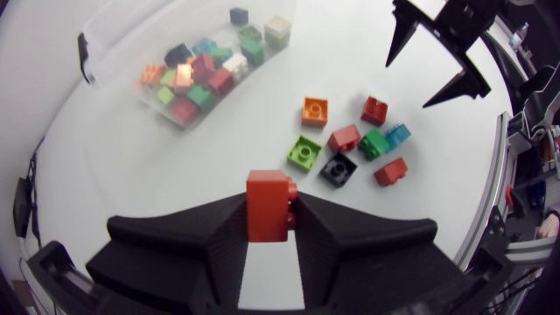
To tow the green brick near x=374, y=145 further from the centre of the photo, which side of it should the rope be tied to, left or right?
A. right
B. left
A
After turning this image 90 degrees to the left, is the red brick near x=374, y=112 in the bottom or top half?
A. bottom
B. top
B
